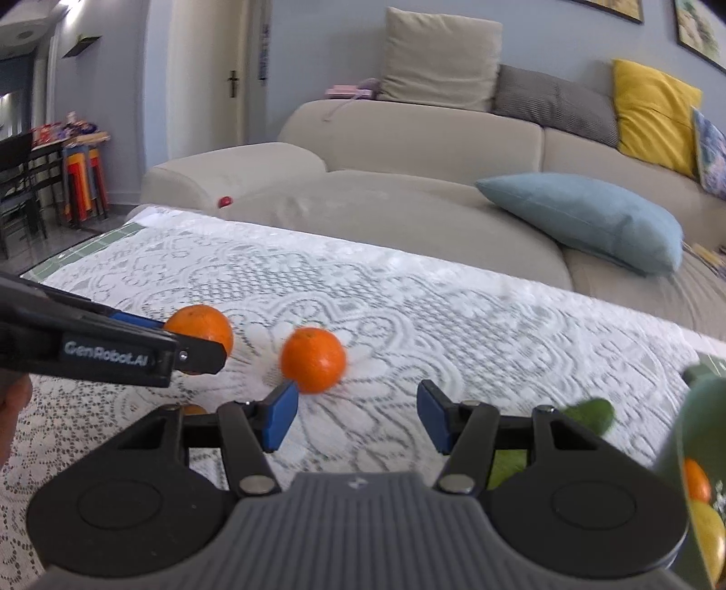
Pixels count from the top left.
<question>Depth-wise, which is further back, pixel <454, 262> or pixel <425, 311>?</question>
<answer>pixel <454, 262></answer>
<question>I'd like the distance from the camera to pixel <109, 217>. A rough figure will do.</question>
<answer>81 in</answer>
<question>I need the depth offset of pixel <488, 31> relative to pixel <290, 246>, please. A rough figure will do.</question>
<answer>16 in</answer>
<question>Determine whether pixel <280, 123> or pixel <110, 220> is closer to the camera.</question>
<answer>pixel <280, 123></answer>
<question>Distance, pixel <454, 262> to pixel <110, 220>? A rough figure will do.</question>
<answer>101 in</answer>
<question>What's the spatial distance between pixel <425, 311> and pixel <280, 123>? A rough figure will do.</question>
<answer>58 in</answer>
